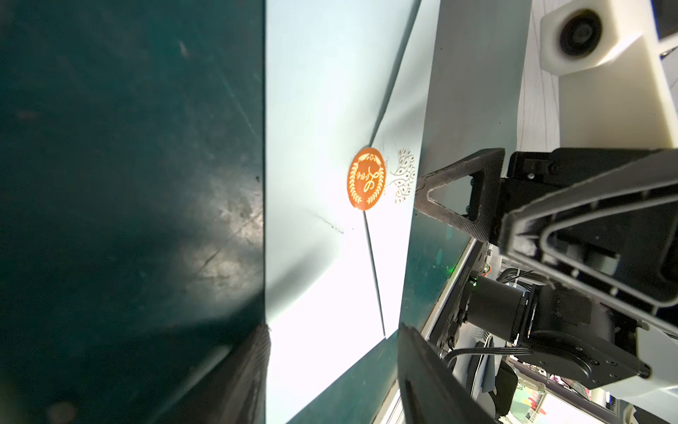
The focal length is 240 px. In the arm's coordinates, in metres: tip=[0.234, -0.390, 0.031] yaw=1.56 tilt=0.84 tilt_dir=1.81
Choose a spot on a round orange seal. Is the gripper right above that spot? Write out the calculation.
Round orange seal: pixel (367, 178)
Going straight down, the gripper lands at: (300, 311)
Offset right in the picture ≈ 0.046 m
Offset up in the picture ≈ 0.052 m
Picture right, in the arm's axes = (cos(yaw), sin(yaw)) = (cos(1.56), sin(1.56)) = (0.011, 1.000)
Picture up, in the arm's axes = (-sin(yaw), cos(yaw)) = (-1.000, 0.011)
Move = offset right · picture right + offset up · picture up = 0.046 · (0.011, 1.000) + 0.052 · (-1.000, 0.011) = (-0.051, 0.047) m
Goal = tip + move = (0.234, -0.390) + (-0.051, 0.047) = (0.183, -0.343) m
Distance to move = √((-0.051)² + 0.047²) = 0.069 m
Lined up (within 0.02 m)? 0.069 ≥ 0.02, so no
